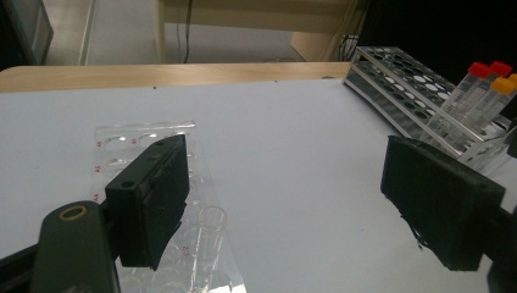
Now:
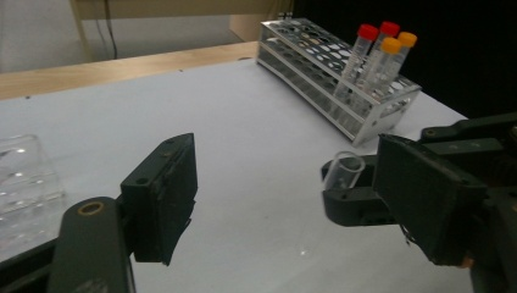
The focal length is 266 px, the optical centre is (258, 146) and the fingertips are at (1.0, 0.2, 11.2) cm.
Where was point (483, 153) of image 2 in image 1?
out of view
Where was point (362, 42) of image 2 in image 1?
[471, 78]
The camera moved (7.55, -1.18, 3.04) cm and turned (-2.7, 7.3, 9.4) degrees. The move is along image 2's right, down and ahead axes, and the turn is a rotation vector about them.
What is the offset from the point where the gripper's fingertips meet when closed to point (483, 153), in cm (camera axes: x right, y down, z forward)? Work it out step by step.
In image 1: out of view, so can't triangulate
Depth ~ 13.8 cm
Right of the camera = (x - centre x) * depth / focal length = (483 - 258) * 13.8 / 266 = 11.7 cm
Down from the camera = (y - centre y) * depth / focal length = (153 - 146) * 13.8 / 266 = 0.4 cm
From the fingertips = (right, down, depth) - fingertips = (11.7, 0.4, 13.8) - (1.0, 0.2, 11.2) = (10.7, 0.2, 2.6) cm
Between the fingers? no
